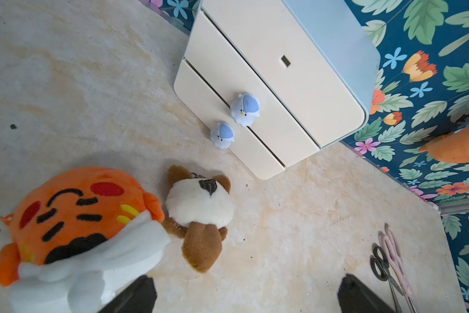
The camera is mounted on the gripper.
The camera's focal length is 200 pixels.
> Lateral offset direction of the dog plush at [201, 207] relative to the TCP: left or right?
left
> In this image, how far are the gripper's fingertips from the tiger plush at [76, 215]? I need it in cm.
approx. 12.4 centimetres
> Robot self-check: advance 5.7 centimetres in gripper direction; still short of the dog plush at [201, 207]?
yes
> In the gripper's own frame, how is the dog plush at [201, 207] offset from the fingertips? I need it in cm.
left by 5.0 centimetres, then down by 3.0 centimetres, then forward by 10.0 centimetres
